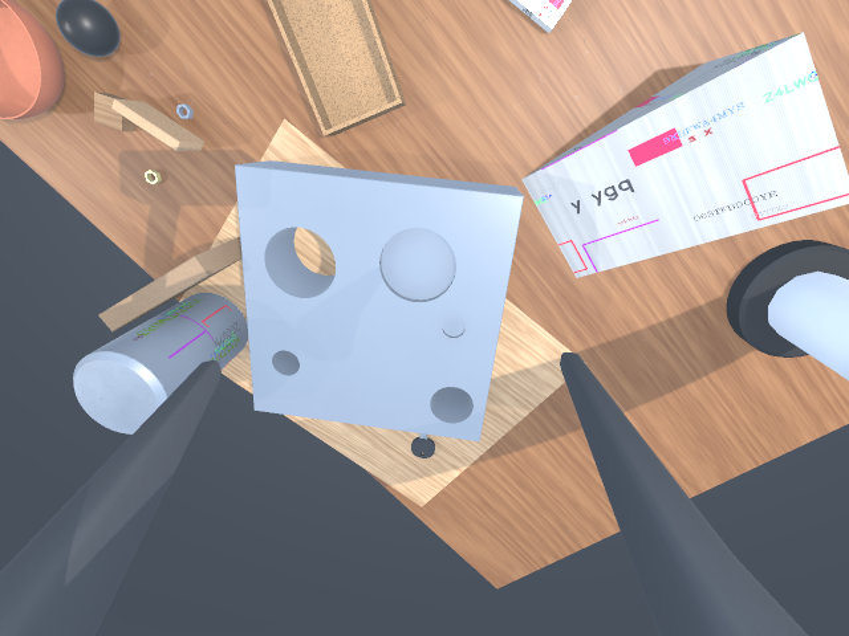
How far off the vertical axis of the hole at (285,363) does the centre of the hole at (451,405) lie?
13.6 cm
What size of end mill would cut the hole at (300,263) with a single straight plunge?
5.2 cm
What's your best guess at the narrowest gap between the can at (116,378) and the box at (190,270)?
0.5 cm
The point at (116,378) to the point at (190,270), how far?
8.3 cm
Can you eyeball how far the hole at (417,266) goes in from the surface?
0.5 cm
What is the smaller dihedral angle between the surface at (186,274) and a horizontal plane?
0 deg
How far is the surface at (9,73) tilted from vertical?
90 deg
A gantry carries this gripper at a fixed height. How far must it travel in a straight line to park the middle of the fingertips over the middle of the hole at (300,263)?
10.0 cm
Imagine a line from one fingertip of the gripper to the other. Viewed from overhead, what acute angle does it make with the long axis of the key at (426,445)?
75 deg
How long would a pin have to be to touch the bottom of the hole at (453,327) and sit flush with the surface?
0.3 cm
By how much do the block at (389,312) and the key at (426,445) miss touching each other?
1.7 cm
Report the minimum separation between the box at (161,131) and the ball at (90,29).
3.1 cm
